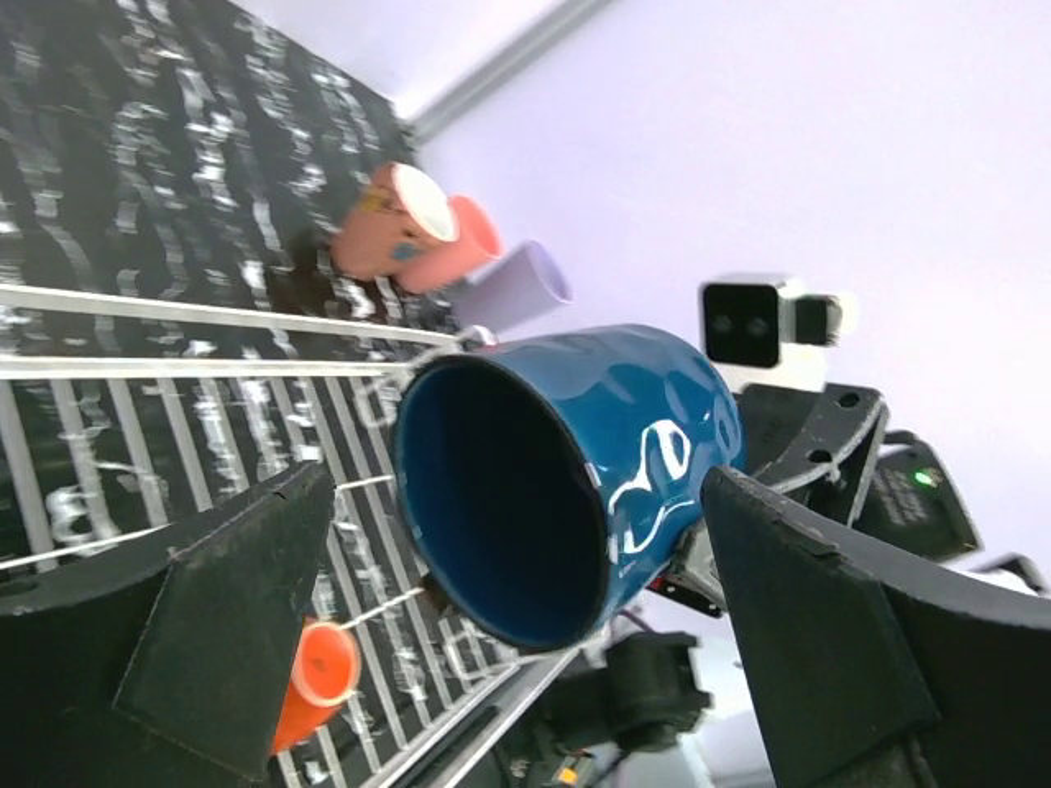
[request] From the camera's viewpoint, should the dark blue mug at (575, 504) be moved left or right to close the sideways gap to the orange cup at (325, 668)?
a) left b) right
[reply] a)
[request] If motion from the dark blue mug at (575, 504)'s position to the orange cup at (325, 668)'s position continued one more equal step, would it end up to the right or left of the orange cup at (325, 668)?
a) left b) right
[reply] a)
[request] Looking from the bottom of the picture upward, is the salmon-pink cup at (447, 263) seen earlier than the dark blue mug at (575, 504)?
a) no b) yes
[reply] a)
